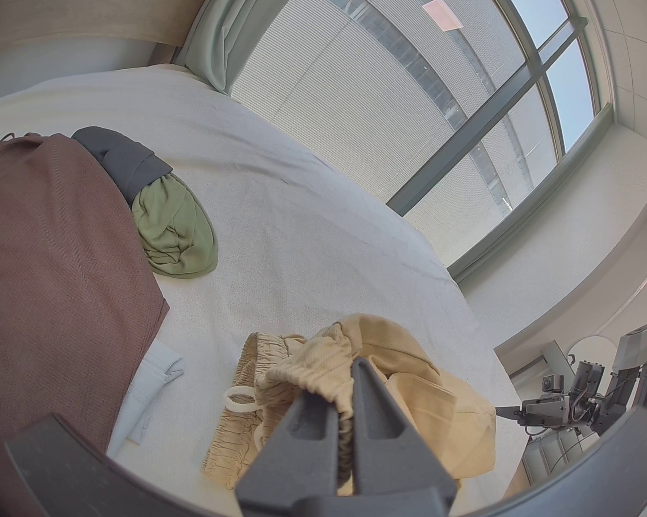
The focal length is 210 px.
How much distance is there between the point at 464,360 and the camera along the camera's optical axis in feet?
1.72

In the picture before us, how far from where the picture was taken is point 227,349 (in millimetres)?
199

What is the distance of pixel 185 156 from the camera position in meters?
0.33

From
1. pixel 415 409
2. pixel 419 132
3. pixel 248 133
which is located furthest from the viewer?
pixel 419 132

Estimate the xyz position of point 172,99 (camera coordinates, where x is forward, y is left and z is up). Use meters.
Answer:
(0.422, 0.428, 0.428)

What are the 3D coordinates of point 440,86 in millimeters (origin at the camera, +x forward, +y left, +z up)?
(934, -700, 1052)

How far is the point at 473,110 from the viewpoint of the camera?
1.04m

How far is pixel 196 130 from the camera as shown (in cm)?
40.9

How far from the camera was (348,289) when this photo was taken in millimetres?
405

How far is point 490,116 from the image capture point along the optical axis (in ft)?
3.13

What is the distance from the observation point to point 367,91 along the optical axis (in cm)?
95.1

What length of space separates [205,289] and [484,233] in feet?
7.30

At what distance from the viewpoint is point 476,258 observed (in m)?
1.65

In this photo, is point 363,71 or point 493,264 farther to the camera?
point 493,264

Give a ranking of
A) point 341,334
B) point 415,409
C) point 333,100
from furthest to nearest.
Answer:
point 333,100 → point 415,409 → point 341,334

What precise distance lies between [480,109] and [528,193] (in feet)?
3.38

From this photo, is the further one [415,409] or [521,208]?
[521,208]

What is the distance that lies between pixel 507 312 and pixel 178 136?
2269mm

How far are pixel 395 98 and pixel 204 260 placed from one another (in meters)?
1.32

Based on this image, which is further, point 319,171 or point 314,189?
point 319,171

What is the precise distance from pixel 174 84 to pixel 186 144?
447mm

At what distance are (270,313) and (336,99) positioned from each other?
3.859 ft

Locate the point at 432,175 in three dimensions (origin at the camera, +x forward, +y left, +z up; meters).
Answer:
(1.251, -0.727, 0.556)
